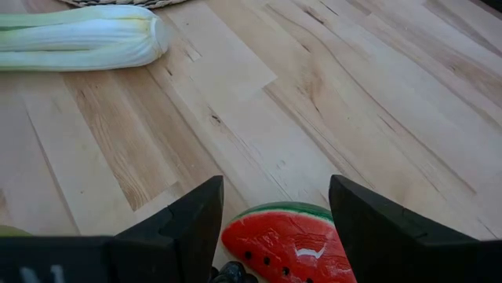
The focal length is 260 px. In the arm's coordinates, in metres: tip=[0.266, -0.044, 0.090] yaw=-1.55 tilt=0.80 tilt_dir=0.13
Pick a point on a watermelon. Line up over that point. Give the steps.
Watermelon: at (281, 238)
Spot straight below the gripper: (282, 211)
Offset right in the image ≈ -0.001 m
Offset up in the image ≈ -0.016 m
Image right, in the arm's axes = (cos(yaw), sin(yaw)) = (cos(-1.55), sin(-1.55)) = (0.021, -1.000)
Image up, in the arm's axes = (-sin(yaw), cos(yaw)) = (1.000, 0.021)
Move = offset right * image right + offset up * image up = -0.001 * (0.021, -1.000) + (-0.016) * (1.000, 0.021) = (-0.016, 0.001) m
Target = tip + move = (0.266, -0.044) + (-0.016, 0.001) = (0.250, -0.043) m
Length of the move = sqrt((-0.016)^2 + 0.001^2) = 0.016 m
Already lined up (within 0.02 m)? 0.016 < 0.02, so yes
